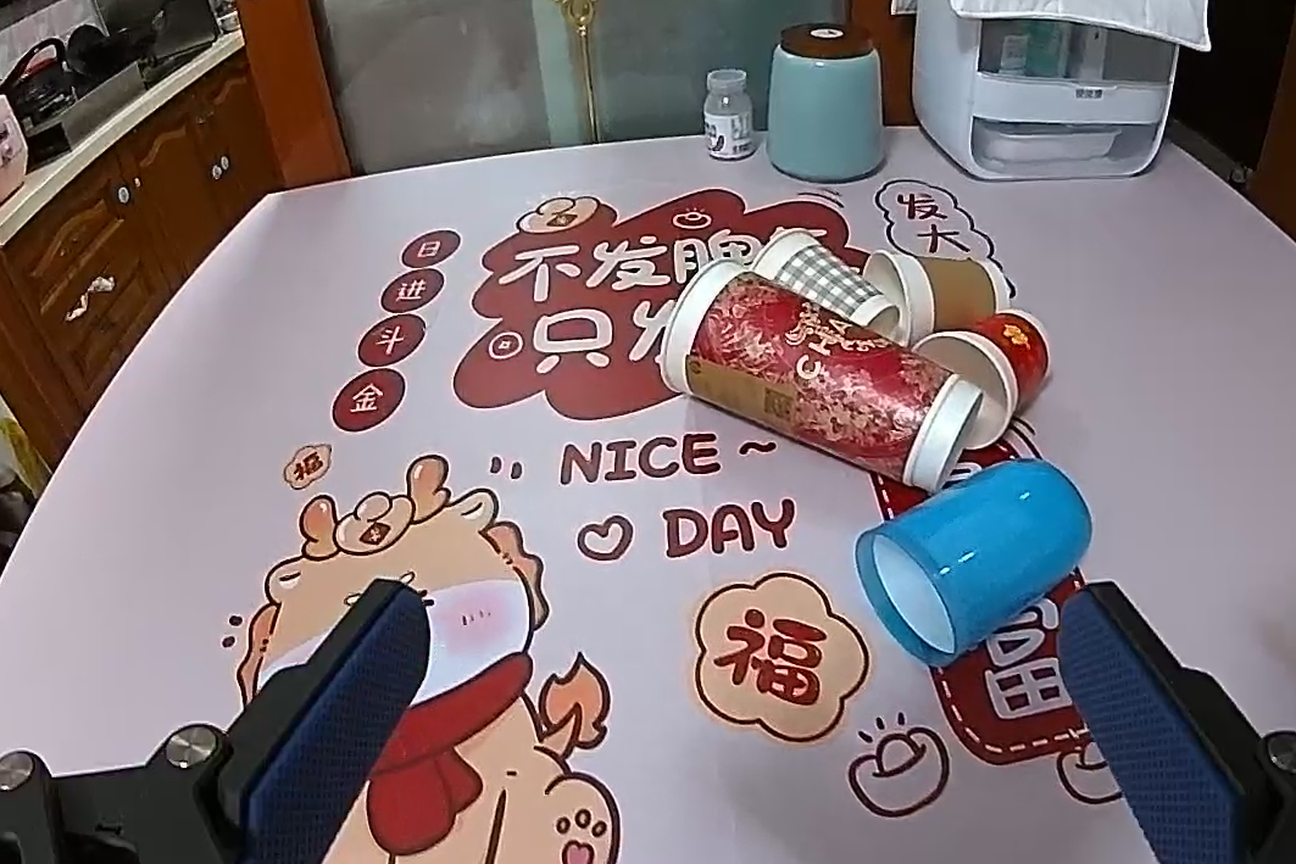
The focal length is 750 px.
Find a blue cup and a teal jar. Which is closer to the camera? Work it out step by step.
Blue cup: at (969, 551), depth ≈ 30.9 cm
Teal jar: at (824, 116), depth ≈ 66.2 cm
Comparison: 30.9 < 66.2
Closer: blue cup
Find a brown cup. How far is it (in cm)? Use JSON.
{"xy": [952, 284], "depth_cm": 46.6}
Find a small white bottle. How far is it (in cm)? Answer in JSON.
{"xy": [728, 112], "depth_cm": 72.1}
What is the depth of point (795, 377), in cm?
39.9
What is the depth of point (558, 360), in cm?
51.3
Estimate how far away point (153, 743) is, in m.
0.278
